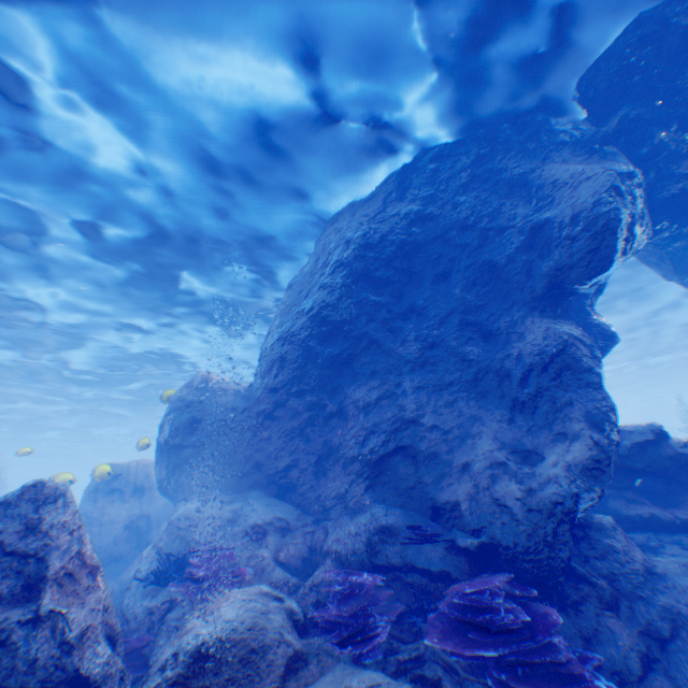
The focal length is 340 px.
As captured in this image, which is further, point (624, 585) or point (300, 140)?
point (300, 140)

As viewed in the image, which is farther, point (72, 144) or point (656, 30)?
point (72, 144)

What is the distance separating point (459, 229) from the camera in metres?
8.73

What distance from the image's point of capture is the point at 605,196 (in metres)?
6.75

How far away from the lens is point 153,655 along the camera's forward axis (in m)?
5.25

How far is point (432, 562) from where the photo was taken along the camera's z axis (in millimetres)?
6219

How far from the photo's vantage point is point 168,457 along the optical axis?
33.1 feet

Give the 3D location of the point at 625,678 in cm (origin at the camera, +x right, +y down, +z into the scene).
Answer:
(387, 461, 474)

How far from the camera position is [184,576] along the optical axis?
6.75 m

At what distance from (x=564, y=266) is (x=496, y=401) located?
10.4 feet

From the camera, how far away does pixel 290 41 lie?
6723mm

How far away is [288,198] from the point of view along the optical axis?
10258mm

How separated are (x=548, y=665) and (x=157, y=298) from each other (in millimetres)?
15675

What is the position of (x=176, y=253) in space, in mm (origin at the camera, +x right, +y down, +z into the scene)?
(-5827, -3167, 11992)

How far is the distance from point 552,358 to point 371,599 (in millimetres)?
5578

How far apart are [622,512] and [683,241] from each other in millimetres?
7559

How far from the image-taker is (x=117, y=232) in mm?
10859

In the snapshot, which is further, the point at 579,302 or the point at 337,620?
the point at 579,302

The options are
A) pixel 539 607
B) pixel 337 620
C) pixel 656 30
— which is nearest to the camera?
pixel 539 607

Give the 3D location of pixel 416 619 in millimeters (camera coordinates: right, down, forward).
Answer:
(1170, 4446, 5547)

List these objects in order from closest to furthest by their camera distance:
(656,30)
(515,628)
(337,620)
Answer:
(515,628)
(337,620)
(656,30)

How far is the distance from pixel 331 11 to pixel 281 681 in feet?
34.5

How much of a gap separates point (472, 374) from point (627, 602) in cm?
449
